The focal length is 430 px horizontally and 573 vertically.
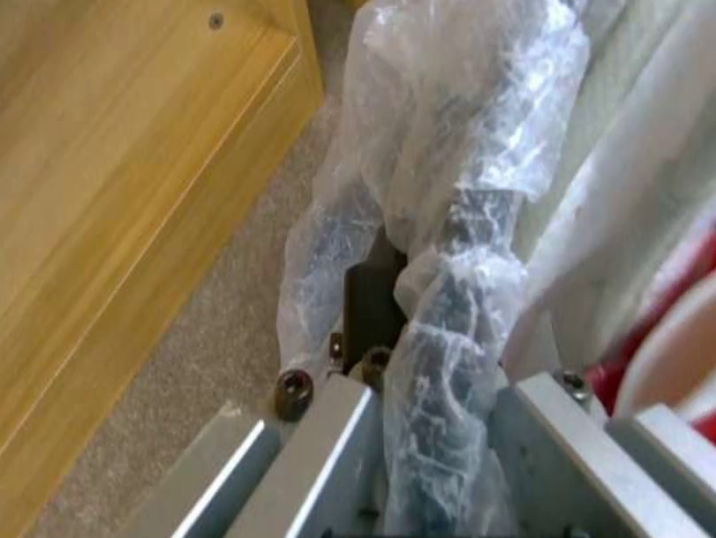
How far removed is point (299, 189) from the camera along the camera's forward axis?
0.441 m

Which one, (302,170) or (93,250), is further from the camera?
(302,170)

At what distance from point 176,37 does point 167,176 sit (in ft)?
0.349

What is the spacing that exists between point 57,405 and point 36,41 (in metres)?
0.257

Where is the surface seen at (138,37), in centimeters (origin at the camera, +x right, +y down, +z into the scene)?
(-20.4, -16.1, 39.4)

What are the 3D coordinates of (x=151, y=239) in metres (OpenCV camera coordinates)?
(-0.168, -0.018, 0.349)

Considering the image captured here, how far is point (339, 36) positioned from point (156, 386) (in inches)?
13.18

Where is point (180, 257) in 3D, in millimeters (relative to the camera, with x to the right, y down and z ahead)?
(-160, -8, 388)

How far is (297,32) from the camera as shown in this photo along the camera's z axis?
14.93 inches

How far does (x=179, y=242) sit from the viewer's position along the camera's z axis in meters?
0.377

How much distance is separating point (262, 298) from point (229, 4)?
0.209 meters

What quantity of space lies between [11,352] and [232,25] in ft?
0.892

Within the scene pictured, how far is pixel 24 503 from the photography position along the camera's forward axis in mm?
361

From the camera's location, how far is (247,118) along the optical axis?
1.245 feet

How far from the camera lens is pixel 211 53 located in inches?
15.15

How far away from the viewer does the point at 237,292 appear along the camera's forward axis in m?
0.419

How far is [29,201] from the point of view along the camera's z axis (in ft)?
1.182

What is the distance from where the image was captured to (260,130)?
399 mm

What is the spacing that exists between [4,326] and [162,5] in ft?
0.815
